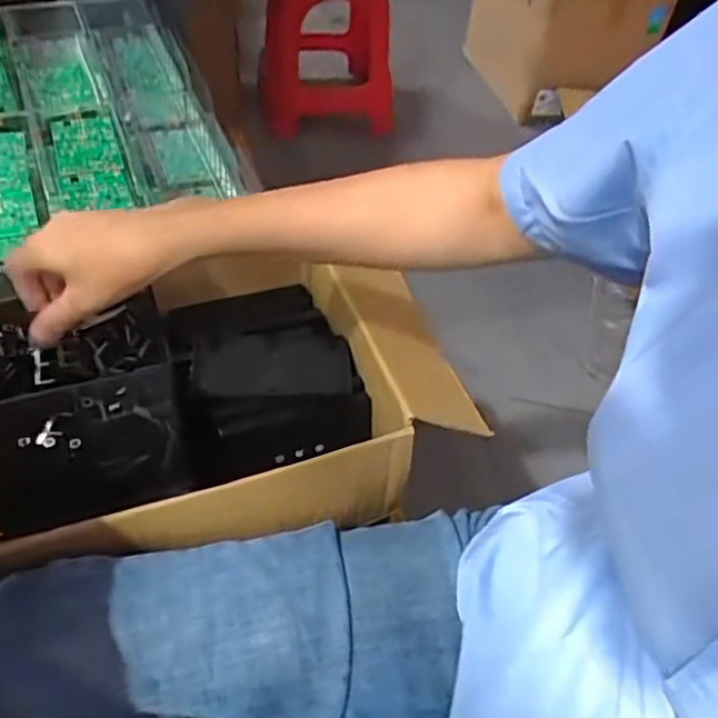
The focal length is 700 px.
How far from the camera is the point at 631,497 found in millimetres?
293

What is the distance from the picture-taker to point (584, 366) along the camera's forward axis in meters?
1.406

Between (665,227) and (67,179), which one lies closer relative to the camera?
(665,227)

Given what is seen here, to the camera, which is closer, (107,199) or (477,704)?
(477,704)

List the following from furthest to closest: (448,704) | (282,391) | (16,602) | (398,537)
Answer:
(282,391) → (398,537) → (448,704) → (16,602)

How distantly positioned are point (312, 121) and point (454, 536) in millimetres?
1401

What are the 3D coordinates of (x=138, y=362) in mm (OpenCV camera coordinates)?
(-169, 3, 540)

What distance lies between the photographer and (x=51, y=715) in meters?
0.390

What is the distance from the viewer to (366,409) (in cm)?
62.0

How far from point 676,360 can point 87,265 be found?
346 mm

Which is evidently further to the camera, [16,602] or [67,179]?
[67,179]

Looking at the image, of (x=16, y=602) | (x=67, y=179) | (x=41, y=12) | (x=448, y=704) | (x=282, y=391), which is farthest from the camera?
(x=41, y=12)

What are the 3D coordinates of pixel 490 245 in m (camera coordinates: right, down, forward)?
(0.093, -0.080, 0.495)

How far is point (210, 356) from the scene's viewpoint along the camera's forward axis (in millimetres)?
624

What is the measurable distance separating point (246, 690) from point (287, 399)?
0.233 meters

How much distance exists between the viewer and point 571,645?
40.4 centimetres

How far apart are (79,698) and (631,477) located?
0.319 meters

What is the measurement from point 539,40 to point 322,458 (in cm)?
168.6

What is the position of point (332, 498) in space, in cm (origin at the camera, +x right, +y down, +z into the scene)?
(-2.0, 10.7, 53.9)

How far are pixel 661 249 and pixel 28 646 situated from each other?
391 millimetres

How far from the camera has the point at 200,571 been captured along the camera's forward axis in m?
0.459

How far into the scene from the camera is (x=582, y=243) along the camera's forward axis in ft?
1.280

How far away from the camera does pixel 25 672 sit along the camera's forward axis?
15.51 inches
